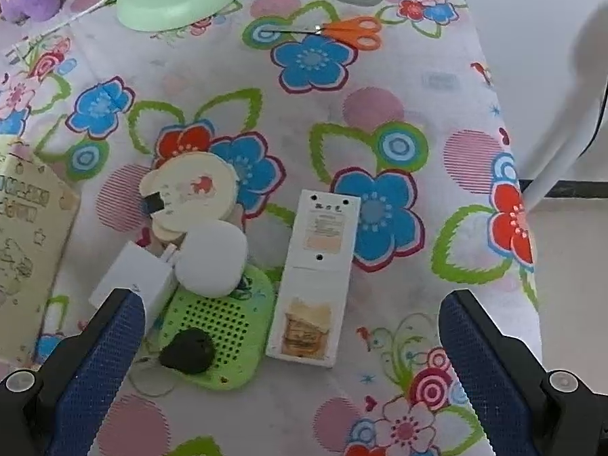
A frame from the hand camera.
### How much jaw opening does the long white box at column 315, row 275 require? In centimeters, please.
~4.4 cm

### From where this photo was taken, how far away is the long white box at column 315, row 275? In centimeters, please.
~26.8 cm

